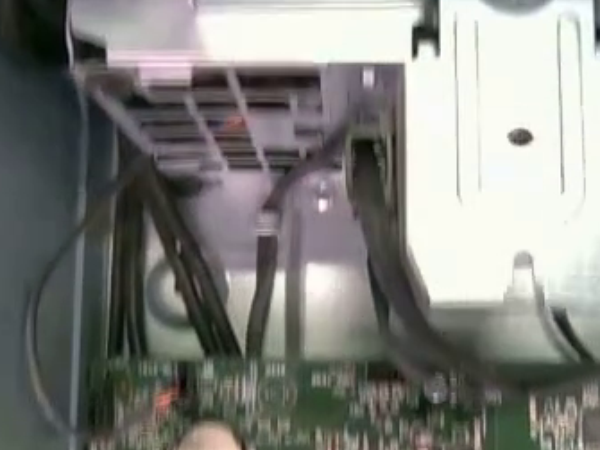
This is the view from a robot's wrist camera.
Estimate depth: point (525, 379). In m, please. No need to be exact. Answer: 0.22
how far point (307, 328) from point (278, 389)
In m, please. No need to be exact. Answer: 0.03
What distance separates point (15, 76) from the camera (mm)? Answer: 193
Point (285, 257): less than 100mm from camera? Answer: no
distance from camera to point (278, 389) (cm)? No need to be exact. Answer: 22
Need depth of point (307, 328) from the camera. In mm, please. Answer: 241
